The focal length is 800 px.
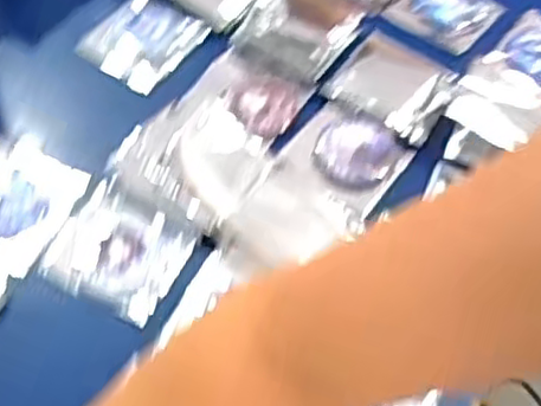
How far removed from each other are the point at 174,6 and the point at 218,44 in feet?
0.187

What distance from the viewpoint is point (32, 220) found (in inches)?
25.35

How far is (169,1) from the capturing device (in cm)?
78.7

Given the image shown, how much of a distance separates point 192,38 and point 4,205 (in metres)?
0.253

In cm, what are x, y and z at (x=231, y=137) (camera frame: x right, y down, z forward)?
(-3.3, -5.5, 67.2)

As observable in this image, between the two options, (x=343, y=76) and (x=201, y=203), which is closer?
(x=201, y=203)

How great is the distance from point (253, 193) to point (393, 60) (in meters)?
0.219

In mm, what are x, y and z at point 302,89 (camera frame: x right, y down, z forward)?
(30, -106, 743)

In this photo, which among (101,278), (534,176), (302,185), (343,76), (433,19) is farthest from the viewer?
(433,19)

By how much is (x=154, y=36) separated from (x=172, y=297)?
0.274 m

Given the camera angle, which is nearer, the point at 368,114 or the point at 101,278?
the point at 101,278

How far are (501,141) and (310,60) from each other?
0.192 metres

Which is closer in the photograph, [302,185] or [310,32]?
[302,185]

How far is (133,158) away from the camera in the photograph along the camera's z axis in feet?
2.142

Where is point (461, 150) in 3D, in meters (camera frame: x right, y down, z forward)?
(0.169, -0.046, 0.716)

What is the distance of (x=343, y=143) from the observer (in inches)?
28.15

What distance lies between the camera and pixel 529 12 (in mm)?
847

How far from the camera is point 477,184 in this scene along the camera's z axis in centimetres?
26.5

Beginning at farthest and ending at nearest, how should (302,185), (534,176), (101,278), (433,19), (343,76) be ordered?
(433,19) → (343,76) → (302,185) → (101,278) → (534,176)

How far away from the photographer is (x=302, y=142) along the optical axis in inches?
27.96

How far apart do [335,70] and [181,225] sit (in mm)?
229

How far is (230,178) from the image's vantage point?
65.8cm

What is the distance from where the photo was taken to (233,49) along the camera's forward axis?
75.6 centimetres
